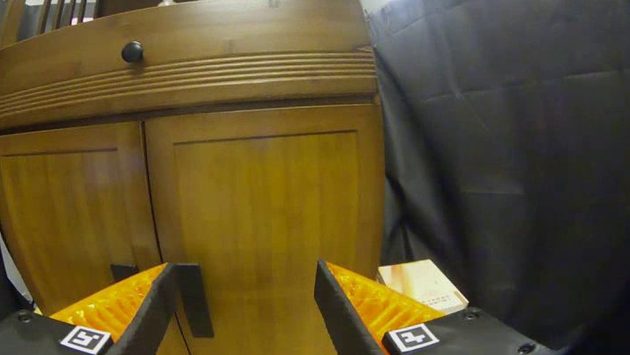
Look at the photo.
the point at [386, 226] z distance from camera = 1255 mm
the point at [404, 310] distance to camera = 102 mm
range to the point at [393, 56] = 1214 mm
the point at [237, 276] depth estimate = 319 mm
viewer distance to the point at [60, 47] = 205 mm
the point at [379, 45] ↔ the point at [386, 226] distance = 1004 mm
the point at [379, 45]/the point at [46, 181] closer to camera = the point at [46, 181]
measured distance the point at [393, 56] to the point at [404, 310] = 1364 mm
